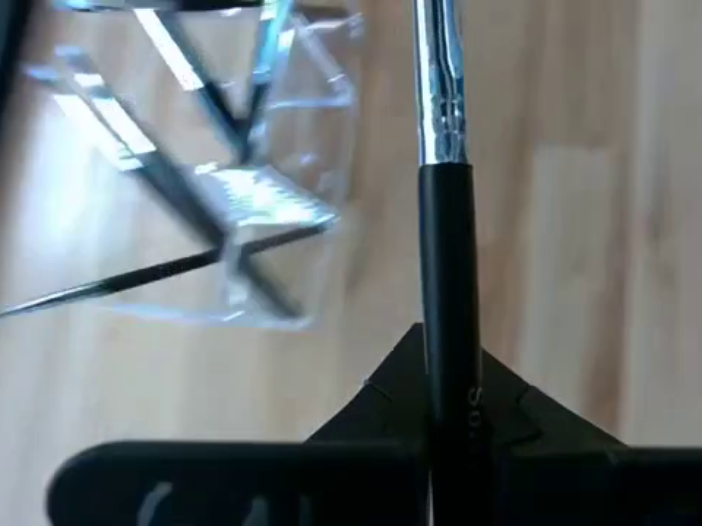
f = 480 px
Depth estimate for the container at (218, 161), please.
28.5 centimetres
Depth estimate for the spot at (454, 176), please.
6.8 centimetres
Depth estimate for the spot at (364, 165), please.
24.8 centimetres
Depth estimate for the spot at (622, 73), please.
20.7 centimetres
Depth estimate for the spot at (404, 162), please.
24.0 centimetres
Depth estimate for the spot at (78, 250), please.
31.4 centimetres
